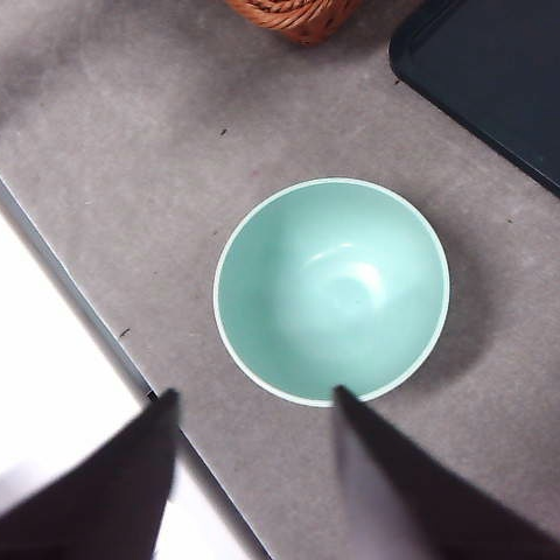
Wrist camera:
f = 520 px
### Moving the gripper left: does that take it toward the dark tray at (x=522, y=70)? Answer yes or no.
no

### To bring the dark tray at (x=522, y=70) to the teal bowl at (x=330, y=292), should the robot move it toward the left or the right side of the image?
left

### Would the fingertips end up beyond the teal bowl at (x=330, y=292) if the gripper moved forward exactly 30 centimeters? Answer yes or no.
yes

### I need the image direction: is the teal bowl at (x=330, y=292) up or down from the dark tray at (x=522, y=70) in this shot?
down

